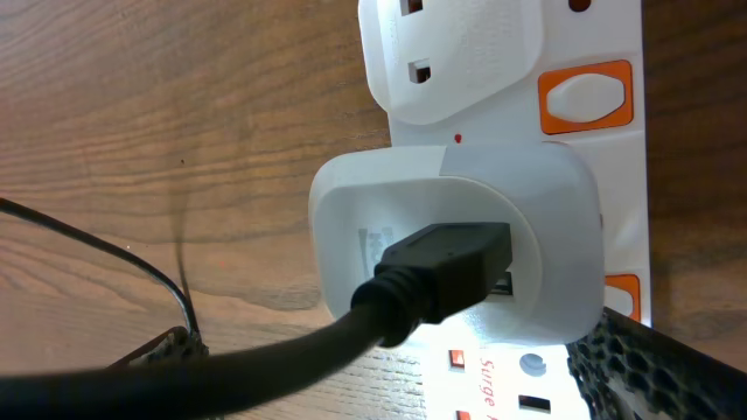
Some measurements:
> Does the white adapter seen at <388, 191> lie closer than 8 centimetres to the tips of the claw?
Yes
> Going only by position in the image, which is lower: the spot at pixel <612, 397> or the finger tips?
The spot at pixel <612, 397>
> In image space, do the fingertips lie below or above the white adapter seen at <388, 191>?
Below
